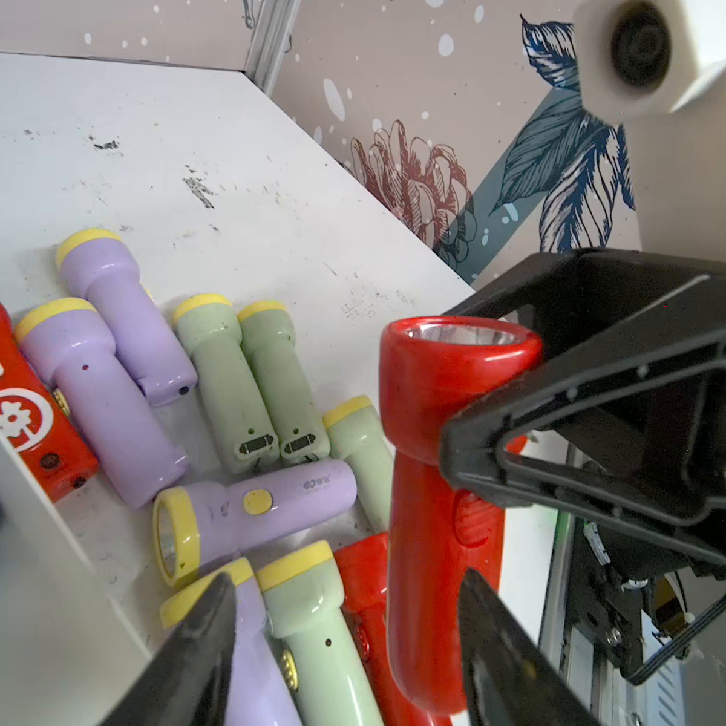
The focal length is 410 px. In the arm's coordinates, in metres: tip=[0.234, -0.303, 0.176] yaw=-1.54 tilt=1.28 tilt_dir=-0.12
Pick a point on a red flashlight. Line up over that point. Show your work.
Red flashlight: pixel (446, 359)
Spot straight below the gripper: (193, 689)
Gap right in the image ≈ 0.009 m
Gap up in the image ≈ 0.040 m
Image right, in the arm's axes = (cos(yaw), sin(yaw)) = (cos(-1.54), sin(-1.54)) = (0.031, -1.000)
Image up, in the arm's axes = (-sin(yaw), cos(yaw)) = (1.000, 0.031)
Move = gap right × image right + gap up × image up = 0.009 × (0.031, -1.000) + 0.040 × (1.000, 0.031) = (0.040, -0.008) m
New position = tip + move = (0.234, -0.303) + (0.040, -0.008) = (0.274, -0.311) m
Distance to move = √(0.040² + (-0.008)²) = 0.041 m
Already lined up (within 0.02 m)? 0.041 ≥ 0.02, so no
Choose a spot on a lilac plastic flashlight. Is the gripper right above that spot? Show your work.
Lilac plastic flashlight: pixel (66, 343)
Spot straight below the gripper: (193, 689)
Gap right in the image ≈ -0.113 m
Gap up in the image ≈ 0.134 m
Image right, in the arm's axes = (cos(yaw), sin(yaw)) = (cos(-1.54), sin(-1.54)) = (0.031, -1.000)
Image up, in the arm's axes = (-sin(yaw), cos(yaw)) = (1.000, 0.031)
Move = gap right × image right + gap up × image up = -0.113 × (0.031, -1.000) + 0.134 × (1.000, 0.031) = (0.130, 0.117) m
New position = tip + move = (0.234, -0.303) + (0.130, 0.117) = (0.364, -0.186) m
Distance to move = √(0.130² + 0.117²) = 0.175 m
Lined up (within 0.02 m)? 0.175 ≥ 0.02, so no
